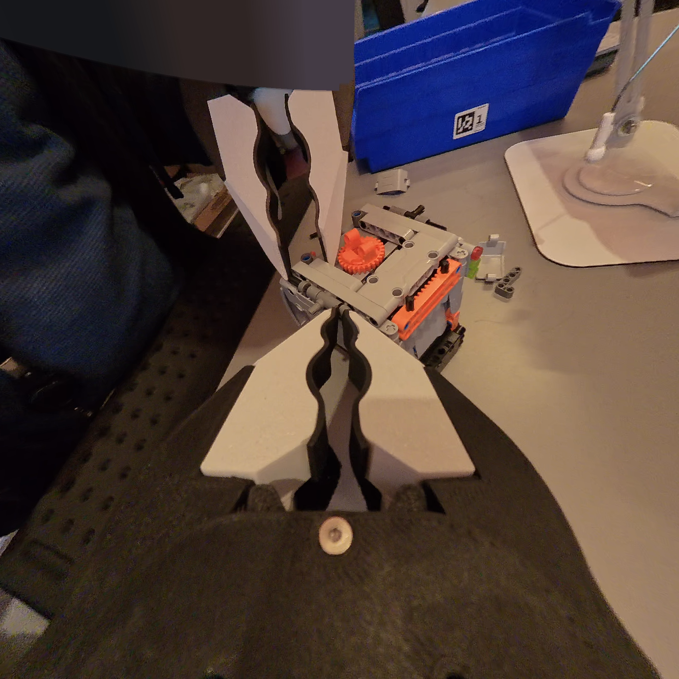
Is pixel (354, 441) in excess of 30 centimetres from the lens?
No.
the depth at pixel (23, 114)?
Looks like 18.9 centimetres.
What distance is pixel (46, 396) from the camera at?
Approximately 21.2 centimetres.
